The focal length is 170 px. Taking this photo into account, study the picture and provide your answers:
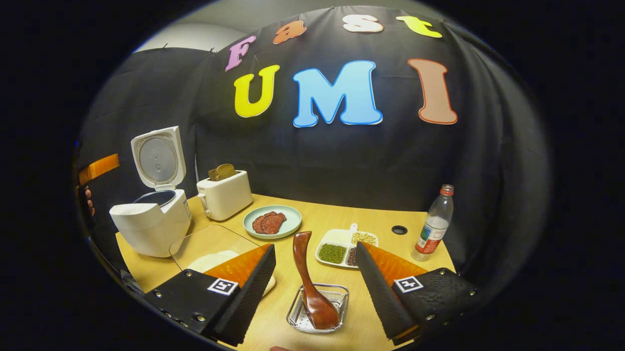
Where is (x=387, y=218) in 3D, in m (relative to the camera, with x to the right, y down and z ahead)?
(0.263, 0.170, 0.504)

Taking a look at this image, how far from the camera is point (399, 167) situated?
48.7 cm

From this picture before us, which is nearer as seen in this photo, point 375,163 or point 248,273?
point 248,273

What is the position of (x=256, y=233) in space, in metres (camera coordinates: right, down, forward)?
(-0.167, 0.196, 0.434)

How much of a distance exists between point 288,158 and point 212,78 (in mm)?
956

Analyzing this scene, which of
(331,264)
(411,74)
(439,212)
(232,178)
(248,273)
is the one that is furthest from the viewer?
(232,178)

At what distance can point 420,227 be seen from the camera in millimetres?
412

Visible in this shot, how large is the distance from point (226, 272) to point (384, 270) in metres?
0.112

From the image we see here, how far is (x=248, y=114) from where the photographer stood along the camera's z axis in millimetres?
712

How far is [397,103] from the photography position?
43.0 cm

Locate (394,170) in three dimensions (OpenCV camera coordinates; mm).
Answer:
(278, -19, 498)

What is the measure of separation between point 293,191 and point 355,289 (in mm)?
521

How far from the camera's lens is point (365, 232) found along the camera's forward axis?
0.434 metres

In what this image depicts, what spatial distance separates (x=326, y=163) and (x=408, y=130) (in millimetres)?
330

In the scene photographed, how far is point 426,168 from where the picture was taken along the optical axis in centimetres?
44.4

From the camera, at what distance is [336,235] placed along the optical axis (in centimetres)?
43.7

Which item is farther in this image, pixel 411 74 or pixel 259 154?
pixel 259 154

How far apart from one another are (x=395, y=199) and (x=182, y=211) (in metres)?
0.729

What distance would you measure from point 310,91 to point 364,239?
0.620m

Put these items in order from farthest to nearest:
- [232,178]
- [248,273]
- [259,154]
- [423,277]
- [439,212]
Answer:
[259,154]
[232,178]
[439,212]
[248,273]
[423,277]

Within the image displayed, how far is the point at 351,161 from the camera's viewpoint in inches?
21.92

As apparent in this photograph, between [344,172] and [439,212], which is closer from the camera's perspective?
[439,212]

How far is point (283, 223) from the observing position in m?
0.526
